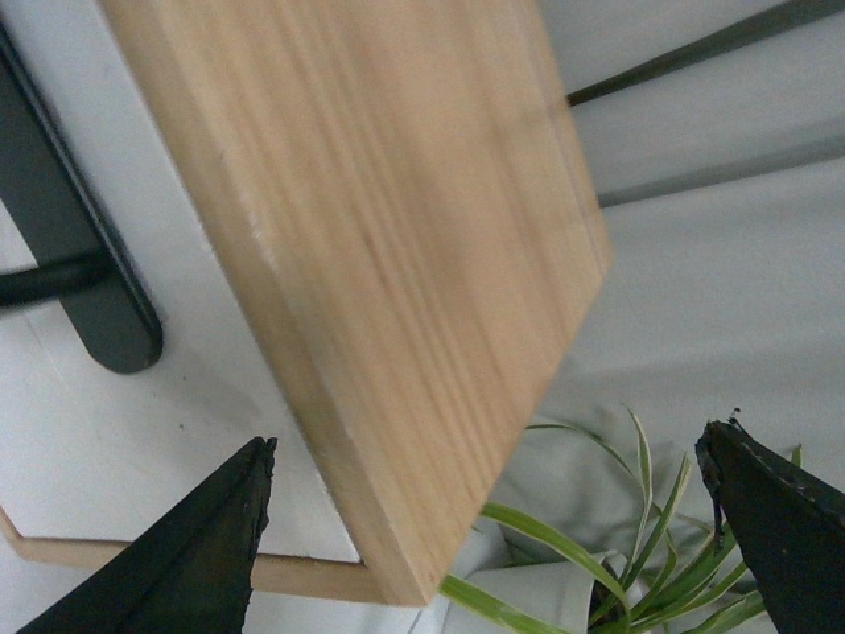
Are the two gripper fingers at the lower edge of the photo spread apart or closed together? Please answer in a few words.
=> Spread apart
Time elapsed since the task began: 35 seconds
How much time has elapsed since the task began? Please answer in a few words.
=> 35 seconds
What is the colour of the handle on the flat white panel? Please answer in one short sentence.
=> The handle is black.
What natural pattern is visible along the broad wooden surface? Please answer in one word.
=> Grain
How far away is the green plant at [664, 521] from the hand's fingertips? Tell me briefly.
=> The distance from the fingertips to the green plant at [664, 521] is 37.9 cm.
